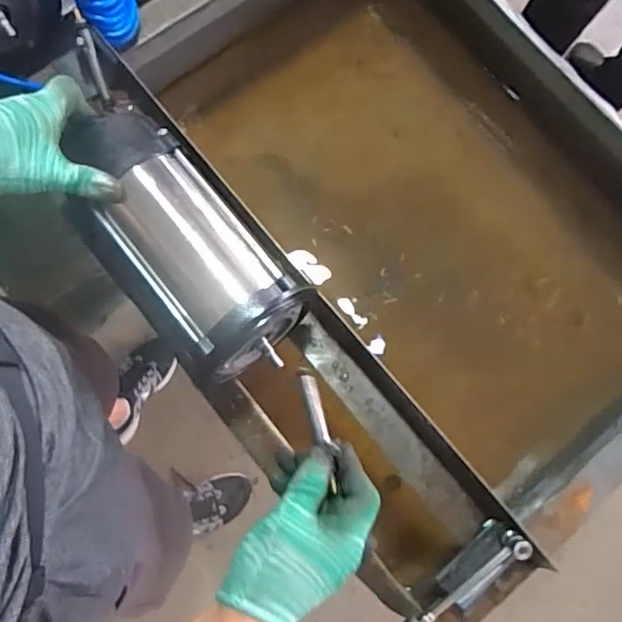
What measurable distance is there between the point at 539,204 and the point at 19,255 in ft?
3.978

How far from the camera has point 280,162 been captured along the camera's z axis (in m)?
0.836

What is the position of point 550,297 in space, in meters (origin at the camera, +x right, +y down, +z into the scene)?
(0.343, -0.015, 0.805)

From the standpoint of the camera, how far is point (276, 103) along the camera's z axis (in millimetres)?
850

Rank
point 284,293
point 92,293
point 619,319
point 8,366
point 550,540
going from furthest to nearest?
1. point 92,293
2. point 619,319
3. point 550,540
4. point 284,293
5. point 8,366

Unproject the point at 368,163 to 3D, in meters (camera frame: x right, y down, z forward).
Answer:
(0.084, -0.211, 0.833)

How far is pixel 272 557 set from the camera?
1.241ft

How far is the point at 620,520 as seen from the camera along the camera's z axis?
1.265m

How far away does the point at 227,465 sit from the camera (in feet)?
4.153

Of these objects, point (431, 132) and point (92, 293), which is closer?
point (431, 132)

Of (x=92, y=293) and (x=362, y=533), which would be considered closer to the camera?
(x=362, y=533)

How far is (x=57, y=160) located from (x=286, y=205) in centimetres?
39.7

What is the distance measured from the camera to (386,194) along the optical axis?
822 millimetres

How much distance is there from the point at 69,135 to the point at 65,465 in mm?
293

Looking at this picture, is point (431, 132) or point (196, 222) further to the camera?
point (431, 132)

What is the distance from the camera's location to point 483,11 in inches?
29.74

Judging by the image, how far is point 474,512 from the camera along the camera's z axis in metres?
0.557

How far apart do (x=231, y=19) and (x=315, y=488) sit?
636 mm

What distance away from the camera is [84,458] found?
459mm

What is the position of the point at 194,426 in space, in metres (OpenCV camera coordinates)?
(-0.280, 0.282, 1.313)

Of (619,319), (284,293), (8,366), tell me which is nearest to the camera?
(8,366)

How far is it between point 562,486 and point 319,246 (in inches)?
17.58

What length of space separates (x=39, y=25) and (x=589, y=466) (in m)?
0.771
